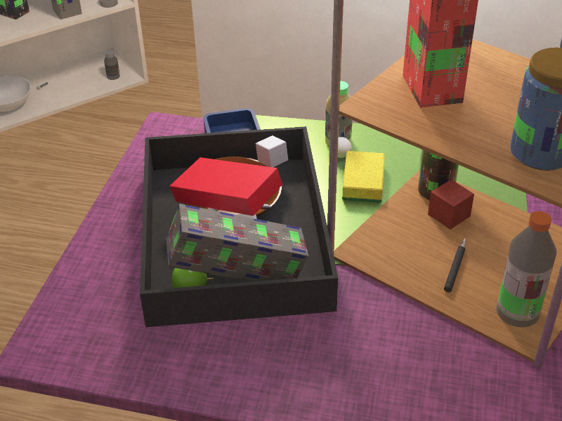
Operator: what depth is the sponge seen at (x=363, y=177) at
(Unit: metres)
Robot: 1.56m
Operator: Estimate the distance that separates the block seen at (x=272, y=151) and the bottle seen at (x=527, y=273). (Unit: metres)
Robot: 0.52m
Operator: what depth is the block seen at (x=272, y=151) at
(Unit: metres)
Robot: 1.54m
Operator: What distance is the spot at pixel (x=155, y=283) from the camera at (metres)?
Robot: 1.40m
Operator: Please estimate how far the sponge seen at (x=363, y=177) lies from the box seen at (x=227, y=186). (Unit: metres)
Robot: 0.27m
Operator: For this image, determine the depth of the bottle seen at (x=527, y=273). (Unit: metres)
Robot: 1.24m
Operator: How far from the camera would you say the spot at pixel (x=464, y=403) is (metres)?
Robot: 1.22m
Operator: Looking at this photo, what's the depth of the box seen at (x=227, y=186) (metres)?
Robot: 1.43m
